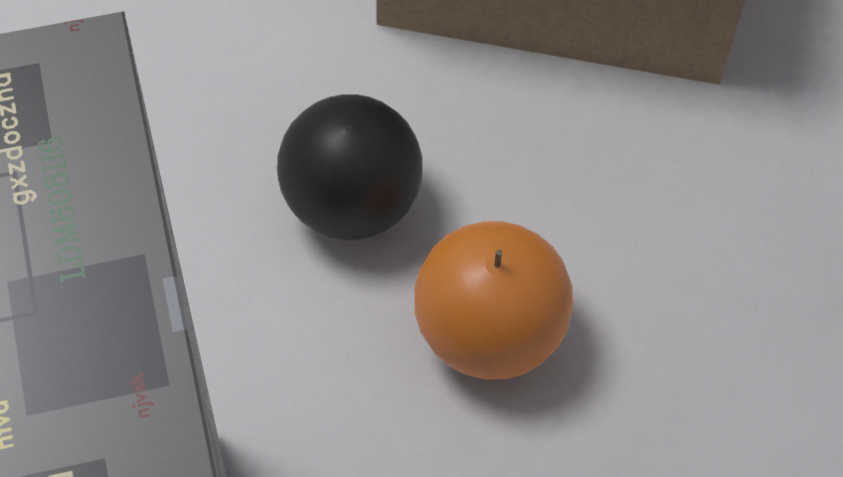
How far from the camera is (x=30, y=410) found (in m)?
0.390

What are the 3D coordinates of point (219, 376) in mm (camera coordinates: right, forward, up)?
(-81, 700, -55)

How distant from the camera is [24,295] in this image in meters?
0.404

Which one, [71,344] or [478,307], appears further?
[478,307]

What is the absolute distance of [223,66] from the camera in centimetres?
77.3

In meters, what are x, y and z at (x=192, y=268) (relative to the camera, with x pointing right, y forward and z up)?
(-0.095, 0.723, -0.013)

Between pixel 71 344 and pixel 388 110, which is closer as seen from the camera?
pixel 71 344

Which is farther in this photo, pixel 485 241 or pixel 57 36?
pixel 485 241

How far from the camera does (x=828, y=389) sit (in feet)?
2.301

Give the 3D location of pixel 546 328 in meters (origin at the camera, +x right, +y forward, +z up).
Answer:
(0.048, 0.664, -0.034)

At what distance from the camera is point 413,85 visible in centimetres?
77.0

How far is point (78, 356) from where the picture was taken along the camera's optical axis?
396 millimetres

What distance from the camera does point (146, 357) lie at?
0.397 meters

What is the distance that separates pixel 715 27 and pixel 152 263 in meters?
0.390

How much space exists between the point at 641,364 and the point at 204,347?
177 mm

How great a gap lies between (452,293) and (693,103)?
0.172 metres

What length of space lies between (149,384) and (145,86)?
1.284ft

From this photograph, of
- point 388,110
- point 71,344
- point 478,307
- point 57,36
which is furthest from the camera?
point 388,110

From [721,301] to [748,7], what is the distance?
0.153 meters

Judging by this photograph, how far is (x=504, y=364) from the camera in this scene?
66.6 centimetres

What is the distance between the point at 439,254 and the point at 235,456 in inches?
4.45

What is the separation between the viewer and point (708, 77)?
76.8 centimetres

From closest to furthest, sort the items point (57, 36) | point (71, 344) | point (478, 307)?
point (71, 344)
point (57, 36)
point (478, 307)
